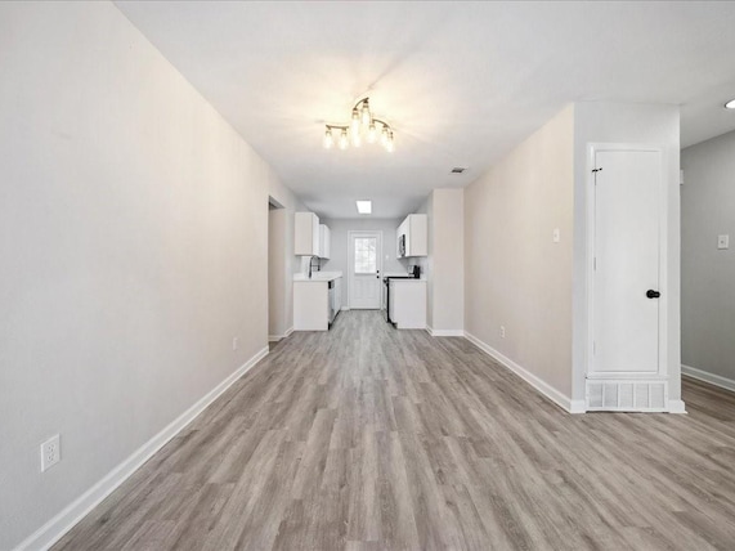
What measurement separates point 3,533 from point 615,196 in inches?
152

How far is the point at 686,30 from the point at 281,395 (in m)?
3.61

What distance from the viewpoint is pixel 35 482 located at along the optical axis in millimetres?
1261

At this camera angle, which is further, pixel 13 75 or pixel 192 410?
pixel 192 410

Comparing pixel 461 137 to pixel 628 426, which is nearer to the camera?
pixel 628 426

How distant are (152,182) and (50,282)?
2.81 ft

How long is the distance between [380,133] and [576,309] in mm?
2247

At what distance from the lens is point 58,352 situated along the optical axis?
1.36m

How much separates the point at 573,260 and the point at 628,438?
127cm

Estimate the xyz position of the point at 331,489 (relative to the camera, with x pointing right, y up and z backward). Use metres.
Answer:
(-0.18, -1.06, -1.65)

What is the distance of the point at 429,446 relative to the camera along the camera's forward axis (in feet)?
6.81

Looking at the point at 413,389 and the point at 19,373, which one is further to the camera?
the point at 413,389

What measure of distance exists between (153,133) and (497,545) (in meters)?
2.69

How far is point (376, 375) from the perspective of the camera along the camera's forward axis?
3.51 metres

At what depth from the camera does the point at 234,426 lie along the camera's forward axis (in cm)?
232

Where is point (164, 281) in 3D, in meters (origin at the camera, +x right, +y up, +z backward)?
(-1.26, -0.04, -2.06)

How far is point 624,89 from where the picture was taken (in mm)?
2453

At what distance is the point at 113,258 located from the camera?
1647 mm

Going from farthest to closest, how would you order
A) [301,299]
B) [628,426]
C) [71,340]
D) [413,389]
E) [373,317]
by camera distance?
[373,317] → [301,299] → [413,389] → [628,426] → [71,340]

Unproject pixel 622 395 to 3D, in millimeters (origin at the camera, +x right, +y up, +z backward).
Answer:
(2004, -948, -2646)

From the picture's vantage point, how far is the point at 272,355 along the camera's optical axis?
14.0 feet

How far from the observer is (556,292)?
2.86 meters

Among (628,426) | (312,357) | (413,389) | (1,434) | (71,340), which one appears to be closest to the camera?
(1,434)
